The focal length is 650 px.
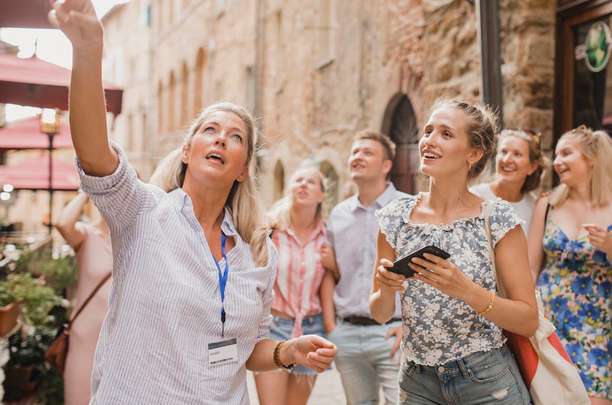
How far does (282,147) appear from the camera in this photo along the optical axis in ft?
44.1

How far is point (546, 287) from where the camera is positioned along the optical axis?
10.7 feet

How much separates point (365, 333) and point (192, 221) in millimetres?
1899

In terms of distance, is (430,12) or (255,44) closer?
(430,12)

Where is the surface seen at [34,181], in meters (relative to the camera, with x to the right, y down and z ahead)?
(-4.75, -0.36, 11.64)

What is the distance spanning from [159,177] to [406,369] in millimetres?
1173

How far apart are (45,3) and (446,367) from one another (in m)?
3.05

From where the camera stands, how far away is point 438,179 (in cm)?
250

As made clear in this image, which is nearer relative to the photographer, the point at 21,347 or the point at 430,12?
the point at 21,347

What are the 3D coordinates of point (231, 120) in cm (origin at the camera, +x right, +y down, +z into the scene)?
(-26, -28, 226)

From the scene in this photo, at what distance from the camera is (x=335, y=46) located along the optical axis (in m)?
10.4

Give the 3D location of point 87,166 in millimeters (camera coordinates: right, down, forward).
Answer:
(-577, -97, 1754)

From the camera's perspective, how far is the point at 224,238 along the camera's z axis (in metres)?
2.23

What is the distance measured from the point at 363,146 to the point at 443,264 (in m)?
1.91

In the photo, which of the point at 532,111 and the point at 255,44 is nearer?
the point at 532,111

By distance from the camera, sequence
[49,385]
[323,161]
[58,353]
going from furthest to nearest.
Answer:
[323,161], [49,385], [58,353]

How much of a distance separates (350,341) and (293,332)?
333 millimetres

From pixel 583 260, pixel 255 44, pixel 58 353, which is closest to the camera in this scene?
pixel 583 260

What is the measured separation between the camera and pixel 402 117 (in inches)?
331

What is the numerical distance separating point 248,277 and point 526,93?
12.9 feet

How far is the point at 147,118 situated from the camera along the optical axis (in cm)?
2787

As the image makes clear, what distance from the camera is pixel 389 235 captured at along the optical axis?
8.37ft

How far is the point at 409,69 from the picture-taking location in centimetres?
756
